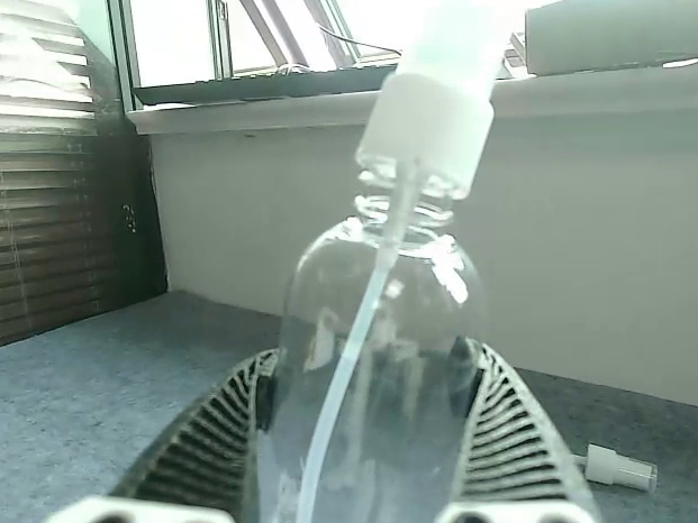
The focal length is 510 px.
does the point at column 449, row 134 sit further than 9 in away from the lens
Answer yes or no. No.
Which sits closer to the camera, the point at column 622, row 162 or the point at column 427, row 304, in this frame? The point at column 427, row 304.
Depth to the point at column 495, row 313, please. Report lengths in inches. Approx. 19.7 in.
